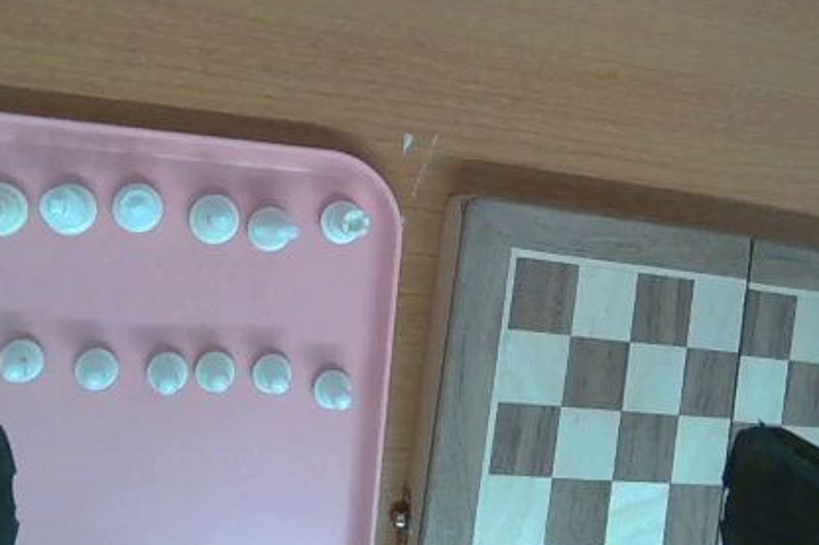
gripper-frame vertical shift to the tray near (199, 524) (inches) = 7.0 down
the tray near (199, 524) range from camera (inches) = 12.2
side offset from the gripper to the board near (605, 351) (inches) = 4.1 to the right
the board near (605, 351) depth along approach from the fingertips (inches) = 8.1
the tray near (199, 524) lateral side vs the fingertips = left
